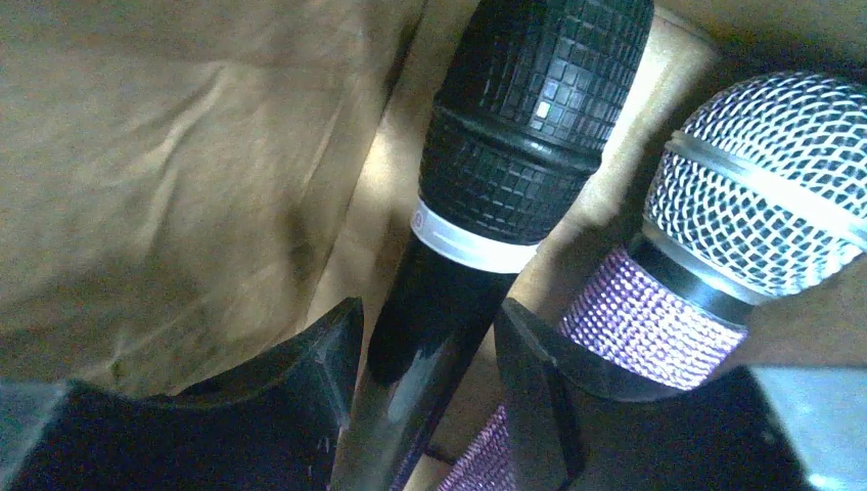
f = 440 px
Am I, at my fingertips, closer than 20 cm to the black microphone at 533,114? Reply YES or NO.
YES.

